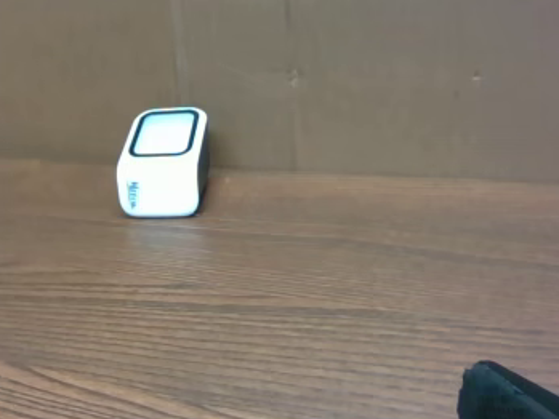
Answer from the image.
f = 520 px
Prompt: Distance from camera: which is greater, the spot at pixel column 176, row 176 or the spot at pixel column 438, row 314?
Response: The spot at pixel column 176, row 176.

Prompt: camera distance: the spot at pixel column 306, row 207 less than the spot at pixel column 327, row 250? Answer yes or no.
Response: No.

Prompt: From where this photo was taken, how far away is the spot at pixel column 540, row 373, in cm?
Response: 34.6 cm.

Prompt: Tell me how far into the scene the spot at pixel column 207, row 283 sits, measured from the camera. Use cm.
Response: 44.5 cm.

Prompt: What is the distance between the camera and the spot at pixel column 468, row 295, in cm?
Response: 41.9 cm.

